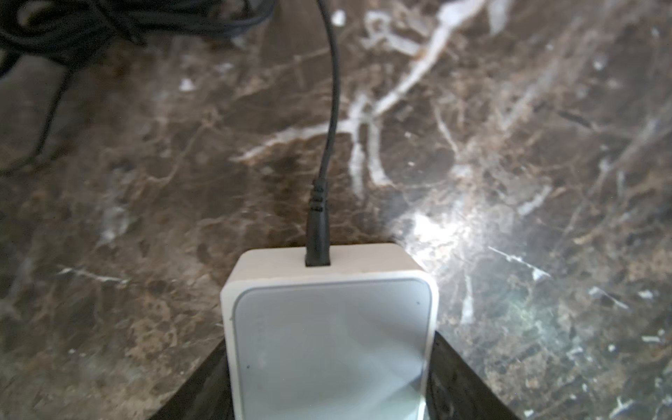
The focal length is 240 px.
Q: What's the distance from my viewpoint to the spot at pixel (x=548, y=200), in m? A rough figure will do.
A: 0.10 meters
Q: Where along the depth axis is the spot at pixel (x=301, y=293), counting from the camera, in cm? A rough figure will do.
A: 7 centimeters
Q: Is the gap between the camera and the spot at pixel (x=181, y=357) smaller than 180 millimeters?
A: yes
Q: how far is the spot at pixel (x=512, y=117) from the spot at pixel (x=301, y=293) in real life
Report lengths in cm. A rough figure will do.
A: 10 centimeters
